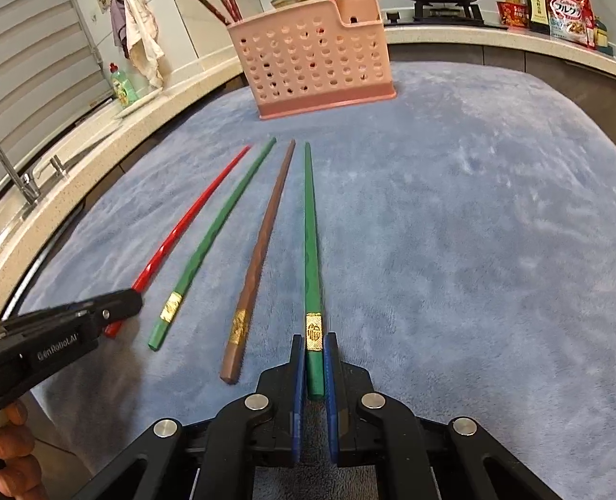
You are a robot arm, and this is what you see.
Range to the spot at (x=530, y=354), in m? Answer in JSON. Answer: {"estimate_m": 0.100}
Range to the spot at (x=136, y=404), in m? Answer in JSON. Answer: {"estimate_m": 0.132}
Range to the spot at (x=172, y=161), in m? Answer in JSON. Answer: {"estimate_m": 0.365}
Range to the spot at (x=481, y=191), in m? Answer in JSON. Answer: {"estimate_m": 0.177}
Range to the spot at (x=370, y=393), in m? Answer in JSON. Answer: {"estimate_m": 0.077}
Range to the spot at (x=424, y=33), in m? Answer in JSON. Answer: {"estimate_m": 0.543}
